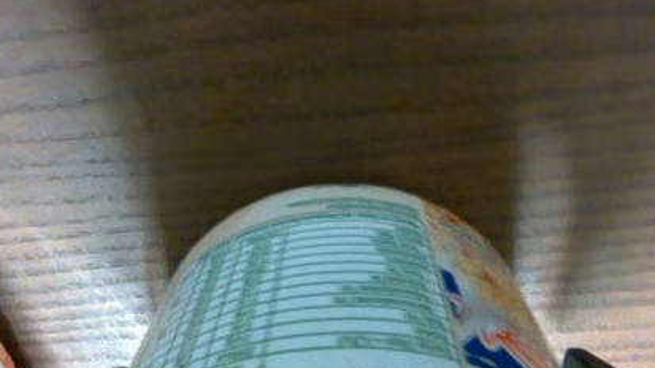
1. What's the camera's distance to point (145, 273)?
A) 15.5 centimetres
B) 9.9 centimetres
B
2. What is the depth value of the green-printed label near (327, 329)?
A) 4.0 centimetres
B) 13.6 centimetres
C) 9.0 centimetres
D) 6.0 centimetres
D
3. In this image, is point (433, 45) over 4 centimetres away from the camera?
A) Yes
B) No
A
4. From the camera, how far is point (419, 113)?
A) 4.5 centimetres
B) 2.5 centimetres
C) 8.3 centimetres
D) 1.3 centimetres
C
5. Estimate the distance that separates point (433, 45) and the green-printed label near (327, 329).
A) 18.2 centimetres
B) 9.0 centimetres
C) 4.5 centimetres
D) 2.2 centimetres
C
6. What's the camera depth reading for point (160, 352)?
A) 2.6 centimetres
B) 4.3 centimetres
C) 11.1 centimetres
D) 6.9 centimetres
D
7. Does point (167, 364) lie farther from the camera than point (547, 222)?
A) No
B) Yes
A
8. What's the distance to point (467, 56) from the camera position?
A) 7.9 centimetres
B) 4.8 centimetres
A
